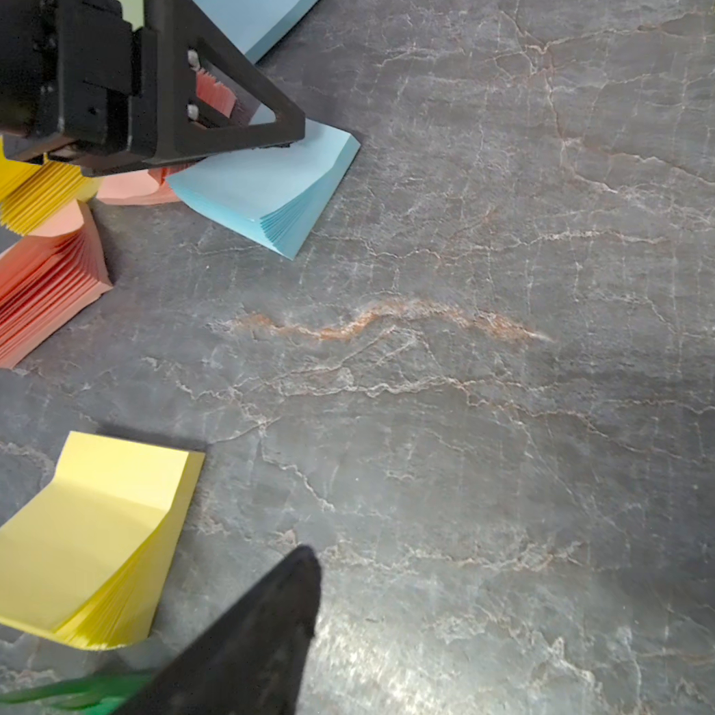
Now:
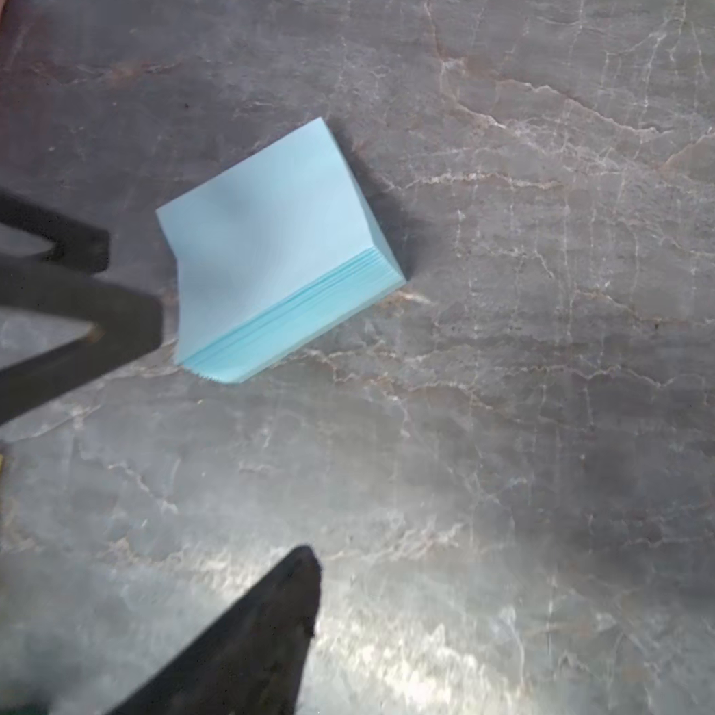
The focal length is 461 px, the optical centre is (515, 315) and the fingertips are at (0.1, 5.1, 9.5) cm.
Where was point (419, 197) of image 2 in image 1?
[542, 251]
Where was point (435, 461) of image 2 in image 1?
[555, 482]
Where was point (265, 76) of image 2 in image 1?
[418, 157]
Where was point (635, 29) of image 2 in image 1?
out of view
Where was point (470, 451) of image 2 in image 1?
[587, 474]
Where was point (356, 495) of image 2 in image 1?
[484, 507]
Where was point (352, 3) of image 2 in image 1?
[488, 99]
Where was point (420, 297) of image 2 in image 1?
[542, 335]
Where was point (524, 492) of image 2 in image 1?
[638, 516]
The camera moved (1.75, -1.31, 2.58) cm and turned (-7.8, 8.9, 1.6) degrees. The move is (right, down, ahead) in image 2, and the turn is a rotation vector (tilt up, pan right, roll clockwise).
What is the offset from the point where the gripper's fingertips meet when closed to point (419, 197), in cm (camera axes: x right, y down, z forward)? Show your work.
Same point in image 1: (542, 251)
Lens distortion: small
Without the rotation = (542, 251) rotated by (7.8, -8.9, -1.6) degrees = (467, 185)
Disparity in x = 467 − 419 = 48 px
Pixels from centre = 467 − 515 = -48 px
Depth = (focal length × move right − pixels from centre × move ahead) / disparity = (461 × 1.75 − (-48) × 2.58) / 48 = (806.75 − (-123.84)) / 48 = 930.59 / 48 = 19.4 cm
Right of the camera ≈ -4.1 cm
Down from the camera ≈ -4.6 cm
Offset = (right, down, depth) − fingertips = (-4.1, -4.6, 19.4) − (0.1, 5.1, 9.5) = (-4.2, -9.7, 9.9) cm
Between the fingers? no
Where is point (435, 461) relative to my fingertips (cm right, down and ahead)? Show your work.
Same point in image 1: (555, 482)
Lens distortion: small
Without the rotation = (555, 482) rotated by (7.8, -8.9, -1.6) degrees = (487, 413)
Disparity in x = 487 − 435 = 52 px
Pixels from centre = 487 − 515 = -28 px
Depth = (focal length × move right − pixels from centre × move ahead) / disparity = (461 × 1.75 − (-28) × 2.58) / 52 = (806.75 − (-72.24)) / 52 = 878.99 / 52 = 16.9 cm
Right of the camera ≈ -2.9 cm
Down from the camera ≈ 5.0 cm
Offset = (right, down, depth) − fingertips = (-2.9, 5.0, 16.9) − (0.1, 5.1, 9.5) = (-3.0, -0.1, 7.4) cm
Between the fingers? no
